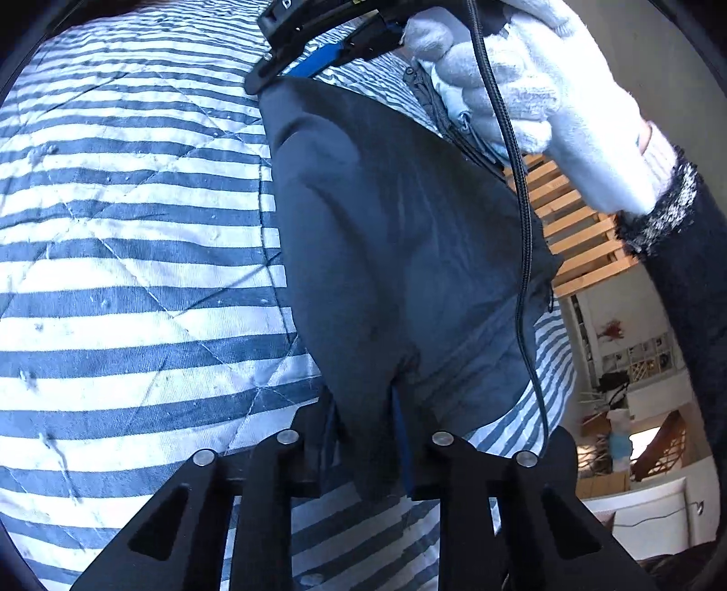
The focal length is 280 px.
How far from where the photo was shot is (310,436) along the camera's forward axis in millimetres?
75

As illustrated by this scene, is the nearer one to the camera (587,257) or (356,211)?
(356,211)

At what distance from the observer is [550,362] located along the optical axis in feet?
1.245

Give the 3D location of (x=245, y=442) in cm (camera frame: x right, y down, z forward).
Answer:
(-4.9, 5.4, 9.2)

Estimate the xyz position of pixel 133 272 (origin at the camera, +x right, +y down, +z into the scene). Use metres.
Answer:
(-0.093, -0.013, 0.079)

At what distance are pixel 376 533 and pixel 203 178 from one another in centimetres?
20.2

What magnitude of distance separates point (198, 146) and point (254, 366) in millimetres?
121

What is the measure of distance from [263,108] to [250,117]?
0.011 meters

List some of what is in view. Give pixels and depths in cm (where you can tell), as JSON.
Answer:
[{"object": "black cable", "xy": [525, 237]}, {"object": "quilt", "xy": [136, 227], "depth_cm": 8.2}, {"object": "pants", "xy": [400, 255], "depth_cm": 15.9}]

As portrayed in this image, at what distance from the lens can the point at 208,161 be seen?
0.114 metres

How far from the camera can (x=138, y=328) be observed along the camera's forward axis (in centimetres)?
7.6

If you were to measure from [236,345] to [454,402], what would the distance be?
13.2cm

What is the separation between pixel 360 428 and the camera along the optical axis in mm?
105

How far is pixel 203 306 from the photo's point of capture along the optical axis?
0.099m

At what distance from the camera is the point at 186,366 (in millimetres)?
87

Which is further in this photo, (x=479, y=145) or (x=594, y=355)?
(x=594, y=355)

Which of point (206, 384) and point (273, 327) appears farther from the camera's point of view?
point (273, 327)

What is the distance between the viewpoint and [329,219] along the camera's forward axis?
127 millimetres
